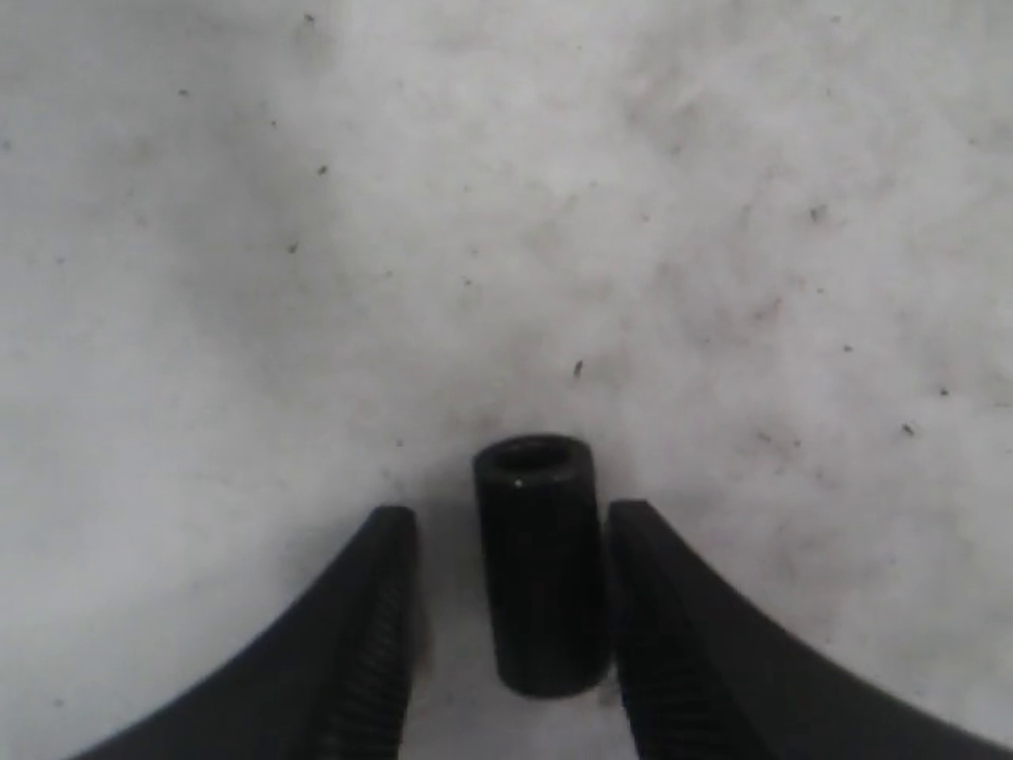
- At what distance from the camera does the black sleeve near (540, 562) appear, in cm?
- 10.9 centimeters
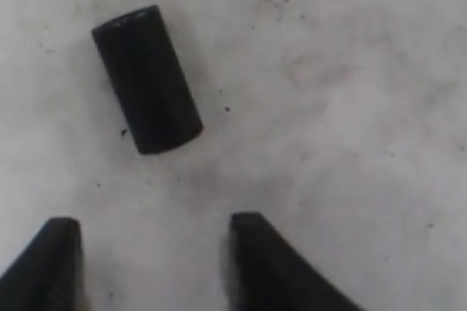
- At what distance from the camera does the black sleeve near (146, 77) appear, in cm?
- 14.6 centimeters
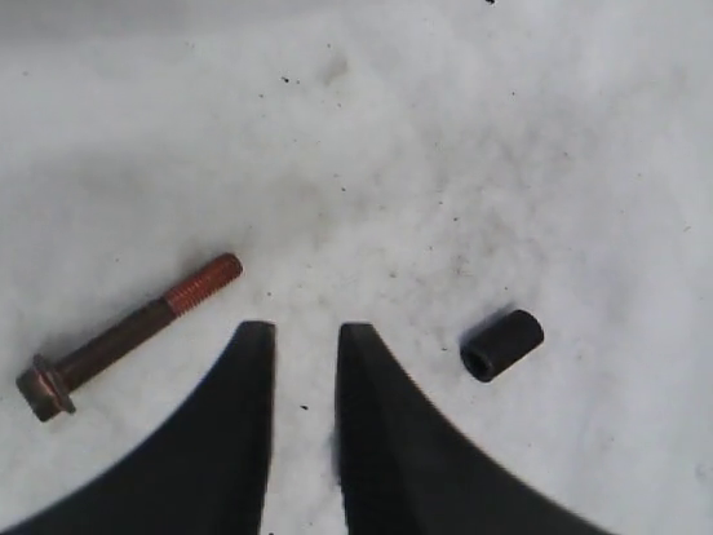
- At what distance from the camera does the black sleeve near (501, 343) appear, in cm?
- 26.8 centimeters
